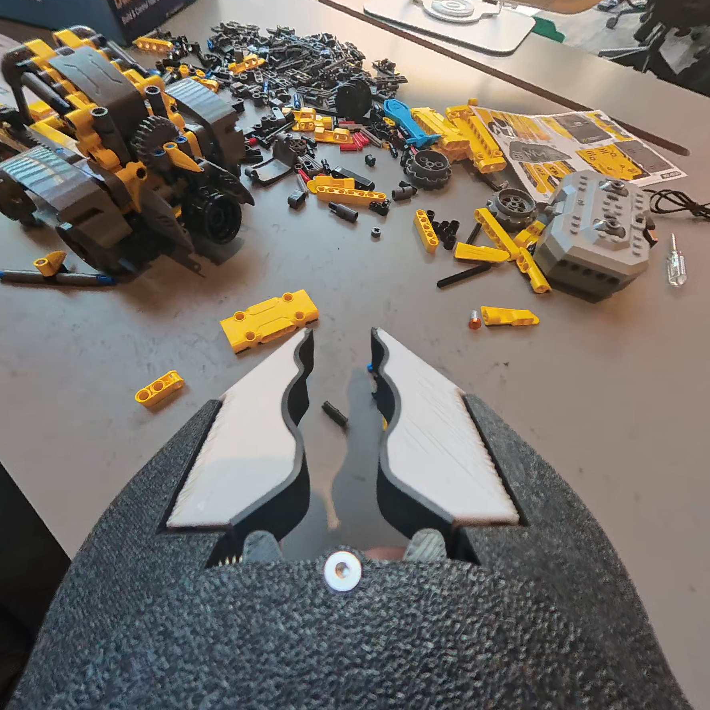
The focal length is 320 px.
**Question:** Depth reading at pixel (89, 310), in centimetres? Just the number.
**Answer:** 19.5

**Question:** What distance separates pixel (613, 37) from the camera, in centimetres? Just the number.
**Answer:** 229.9

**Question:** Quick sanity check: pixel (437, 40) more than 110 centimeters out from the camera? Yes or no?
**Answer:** no

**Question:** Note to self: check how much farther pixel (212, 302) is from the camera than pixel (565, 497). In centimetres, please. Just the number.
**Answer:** 13.9

